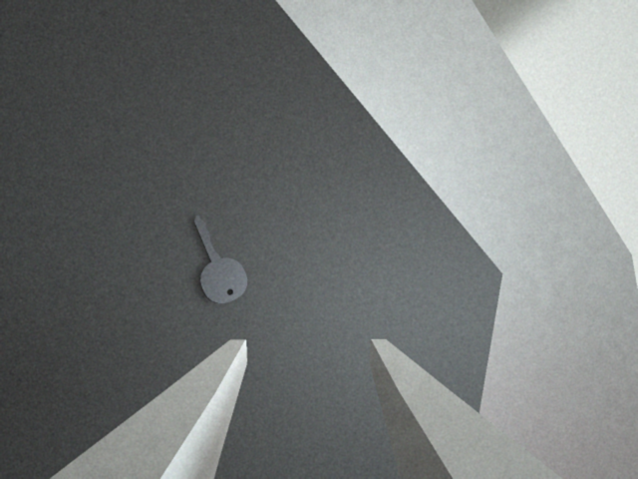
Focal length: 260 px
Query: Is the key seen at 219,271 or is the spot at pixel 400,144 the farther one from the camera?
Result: The spot at pixel 400,144.
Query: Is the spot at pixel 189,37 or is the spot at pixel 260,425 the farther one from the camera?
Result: The spot at pixel 189,37.
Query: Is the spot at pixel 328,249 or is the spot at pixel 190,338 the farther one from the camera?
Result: The spot at pixel 328,249.
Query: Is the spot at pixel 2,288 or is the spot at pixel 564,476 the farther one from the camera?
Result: The spot at pixel 564,476.
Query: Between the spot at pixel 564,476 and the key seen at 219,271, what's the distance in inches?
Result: 100.8 in.
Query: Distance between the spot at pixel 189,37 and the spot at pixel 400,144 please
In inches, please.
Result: 60.5 in.
